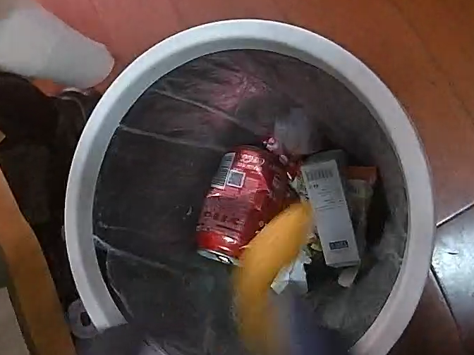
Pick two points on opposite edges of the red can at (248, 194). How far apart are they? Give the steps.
Real size ≈ 11.3 cm
Edge pixels: (217, 260), (269, 152)
Apparent size = √((269 − 217)² + (260 − 152)²) = 120 px
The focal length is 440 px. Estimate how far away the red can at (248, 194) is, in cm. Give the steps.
Depth = focal length × real size ÷ apparent size = 440 × 11.3 ÷ 120 = 41.4 cm
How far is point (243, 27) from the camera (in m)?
0.253
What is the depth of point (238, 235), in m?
0.389
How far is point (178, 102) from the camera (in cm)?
32.8
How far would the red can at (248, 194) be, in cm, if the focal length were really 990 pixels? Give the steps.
Depth = focal length × real size ÷ apparent size = 990 × 11.3 ÷ 120 = 93.2 cm
